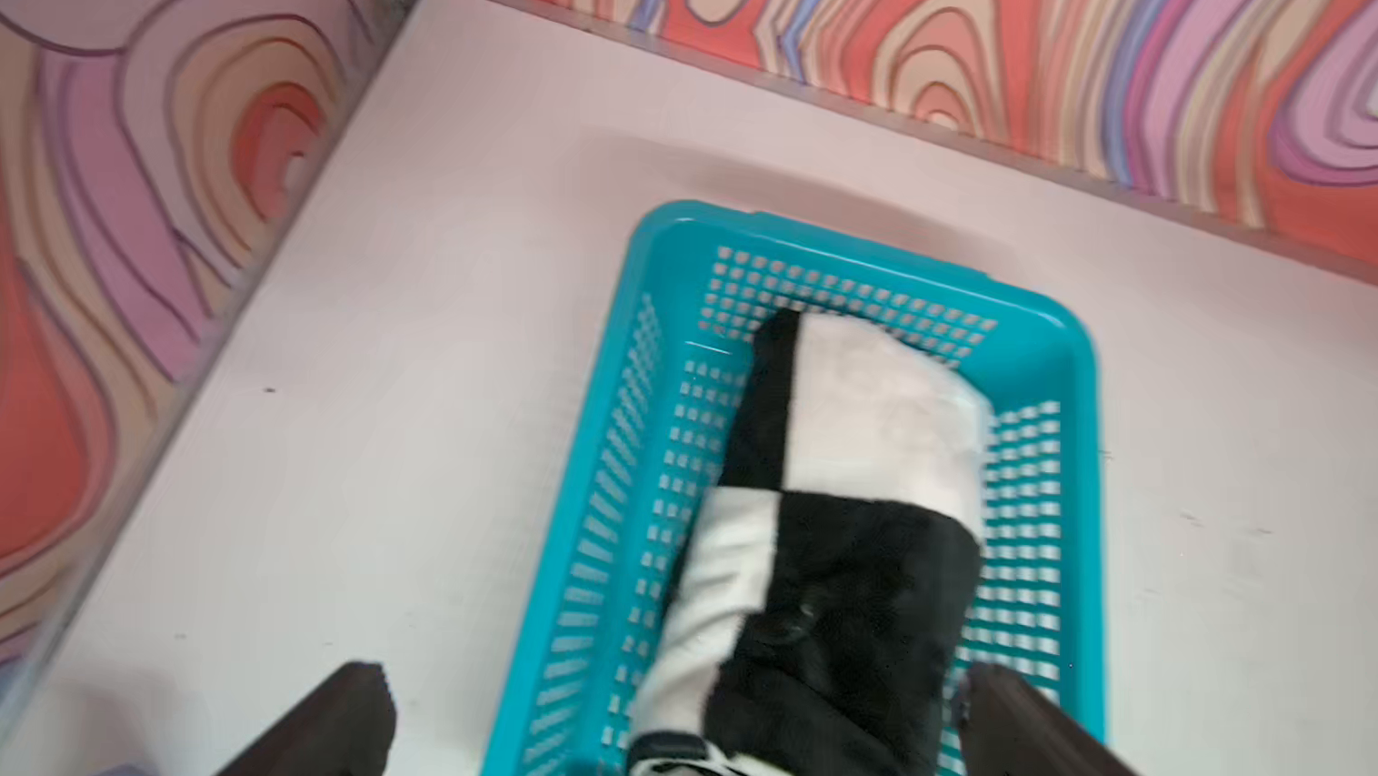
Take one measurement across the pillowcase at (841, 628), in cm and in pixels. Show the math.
Physical size ≈ 13.8 cm
Edge pixels: (672, 596), (955, 651)
Size in the image = √((955 − 672)² + (651 − 596)²) = 288 px
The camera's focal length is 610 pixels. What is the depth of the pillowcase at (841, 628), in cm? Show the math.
Depth = focal length × physical size ÷ size in the image = 610 × 13.8 ÷ 288 = 29.2 cm
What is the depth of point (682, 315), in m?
0.404
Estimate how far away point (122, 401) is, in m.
0.368
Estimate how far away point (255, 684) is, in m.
0.335
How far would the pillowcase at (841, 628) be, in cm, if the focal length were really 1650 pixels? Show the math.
Depth = focal length × physical size ÷ size in the image = 1650 × 13.8 ÷ 288 = 79.1 cm
